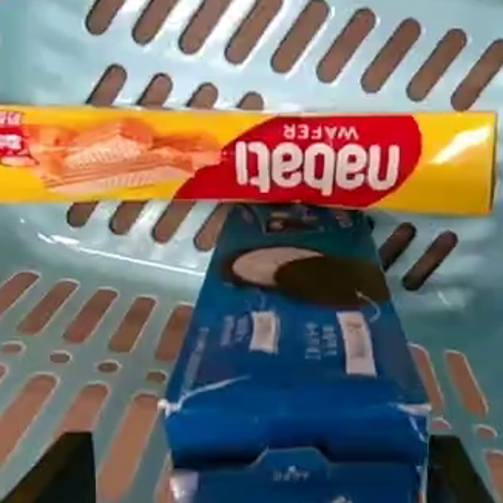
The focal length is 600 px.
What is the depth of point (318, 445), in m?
0.136
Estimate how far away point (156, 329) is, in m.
0.268
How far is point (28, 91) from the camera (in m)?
0.281
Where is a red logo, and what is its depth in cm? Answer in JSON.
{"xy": [317, 164], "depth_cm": 19.6}
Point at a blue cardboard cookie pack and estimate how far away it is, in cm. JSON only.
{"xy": [297, 414], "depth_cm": 13.4}
